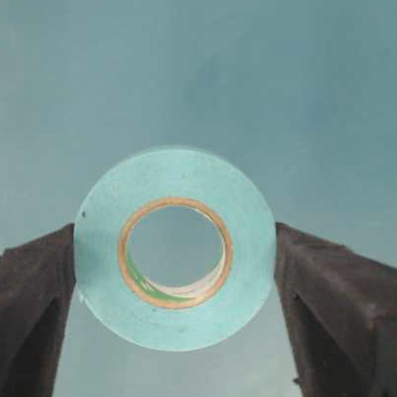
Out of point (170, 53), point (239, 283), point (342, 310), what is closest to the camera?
point (342, 310)

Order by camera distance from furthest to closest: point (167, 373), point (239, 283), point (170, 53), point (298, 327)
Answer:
point (167, 373) > point (170, 53) > point (239, 283) > point (298, 327)

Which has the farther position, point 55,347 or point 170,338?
point 170,338

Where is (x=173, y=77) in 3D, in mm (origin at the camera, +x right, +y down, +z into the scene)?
(-11, -54, 284)

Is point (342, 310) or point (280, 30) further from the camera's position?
point (280, 30)

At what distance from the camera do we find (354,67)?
290 mm

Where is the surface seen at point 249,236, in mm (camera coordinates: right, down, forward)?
(12, 9, 157)

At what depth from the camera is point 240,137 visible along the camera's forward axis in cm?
29.2

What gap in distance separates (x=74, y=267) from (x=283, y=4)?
0.18m

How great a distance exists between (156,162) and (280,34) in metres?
0.15

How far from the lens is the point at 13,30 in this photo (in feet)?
0.90

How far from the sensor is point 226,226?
0.16 m

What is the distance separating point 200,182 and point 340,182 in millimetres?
159

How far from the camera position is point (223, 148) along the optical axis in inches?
11.53

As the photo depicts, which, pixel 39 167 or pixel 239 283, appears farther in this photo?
pixel 39 167

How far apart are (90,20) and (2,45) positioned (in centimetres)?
4.0

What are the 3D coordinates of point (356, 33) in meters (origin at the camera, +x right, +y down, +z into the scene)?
(0.069, -0.072, 0.286)

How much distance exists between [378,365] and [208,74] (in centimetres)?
20.6

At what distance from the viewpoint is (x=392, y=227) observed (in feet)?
1.01

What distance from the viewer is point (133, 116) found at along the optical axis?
0.29 m

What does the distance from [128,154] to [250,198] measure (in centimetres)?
14.2

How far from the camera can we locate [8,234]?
29.3 centimetres

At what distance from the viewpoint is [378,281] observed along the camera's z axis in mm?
110
